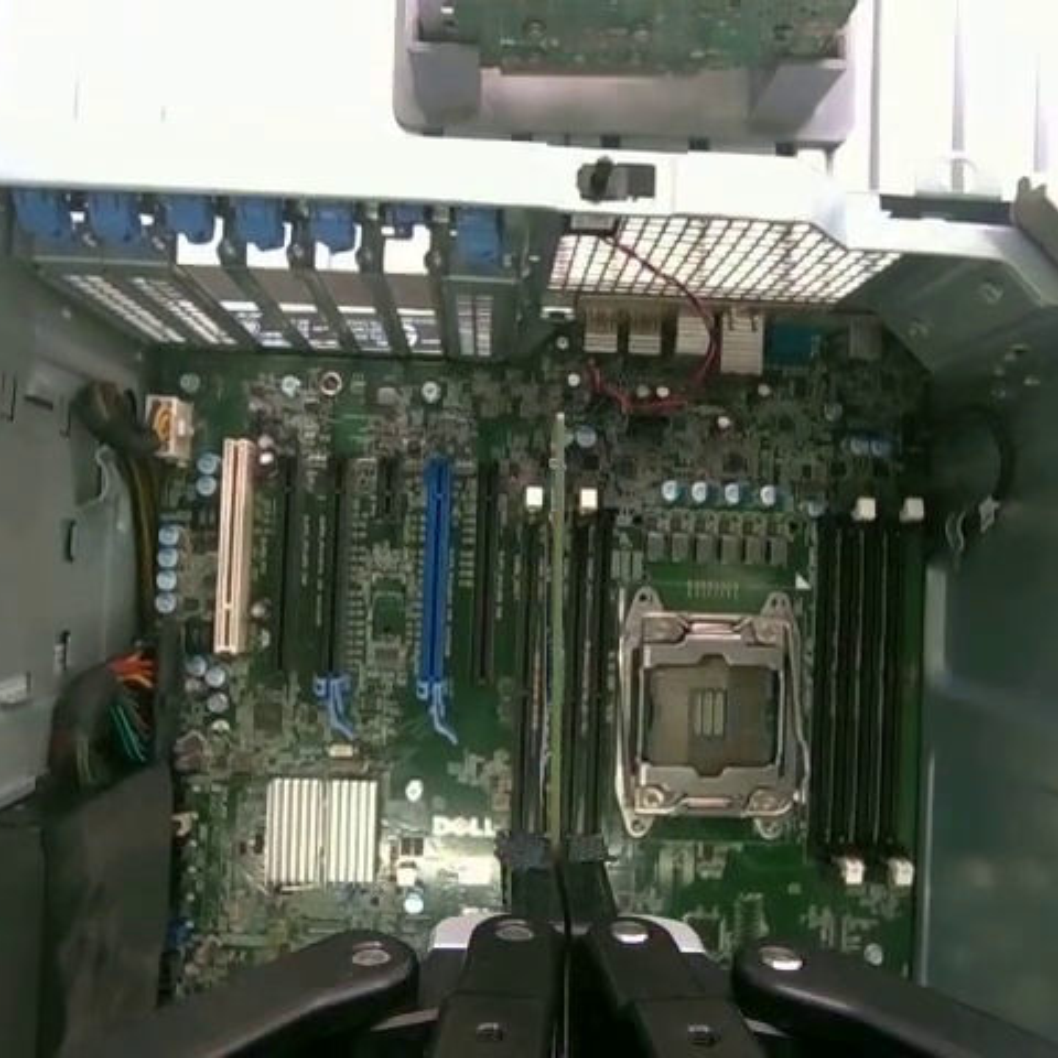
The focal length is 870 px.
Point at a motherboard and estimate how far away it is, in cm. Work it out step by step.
Pixel: (415, 688)
Edges: (183, 665), (917, 643)
Size in pixels = √((917 − 183)² + (665 − 643)²) = 734 px
Actual size ≈ 30.5 cm
Distance from the camera = focal length × actual size / size in pixels = 870 × 30.5 / 734 = 36.2 cm
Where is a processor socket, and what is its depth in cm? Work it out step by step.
Pixel: (710, 728)
Edges: (709, 817), (715, 614)
Size in pixels = √((715 − 709)² + (817 − 614)²) = 203 px
Actual size ≈ 8.4 cm
Distance from the camera = focal length × actual size / size in pixels = 870 × 8.4 / 203 = 36.0 cm
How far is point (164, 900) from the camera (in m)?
0.33
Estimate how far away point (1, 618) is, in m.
0.26
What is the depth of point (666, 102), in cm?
38.2
